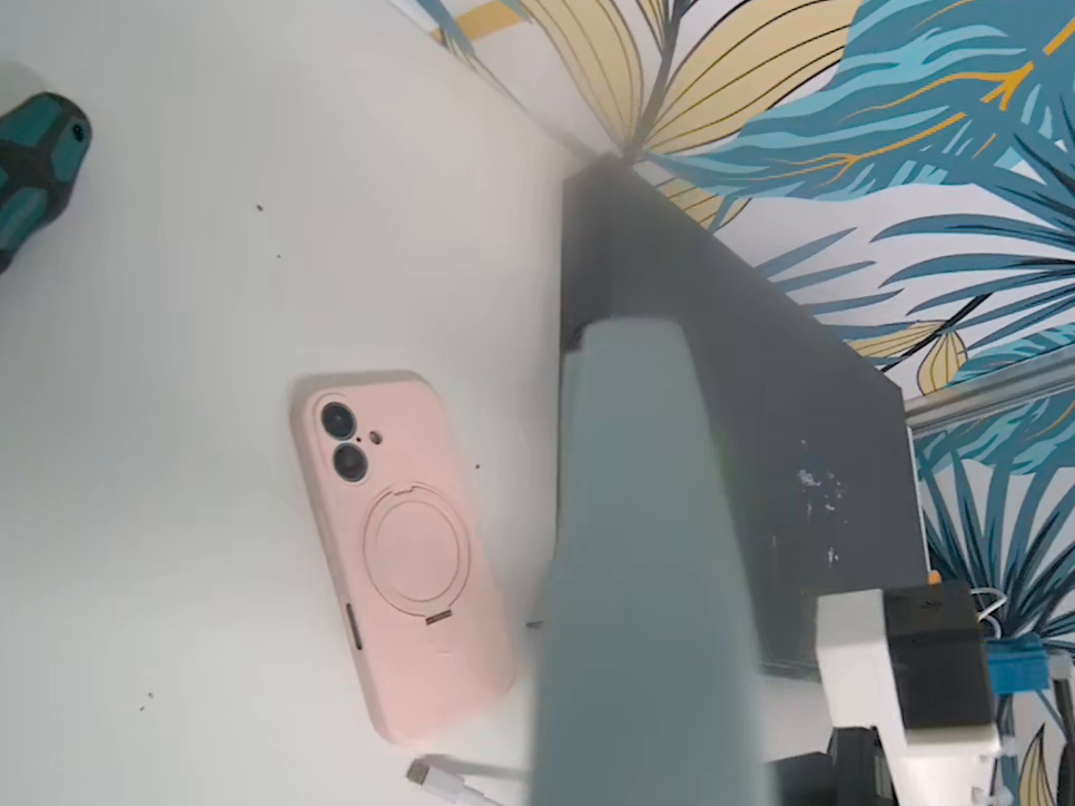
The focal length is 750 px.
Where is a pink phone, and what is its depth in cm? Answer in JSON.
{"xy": [426, 621], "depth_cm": 33.8}
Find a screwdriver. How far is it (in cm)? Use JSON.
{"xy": [3, 194], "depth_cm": 23.9}
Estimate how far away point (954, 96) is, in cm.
52.5
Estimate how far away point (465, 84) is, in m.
0.456
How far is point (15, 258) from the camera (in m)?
0.248
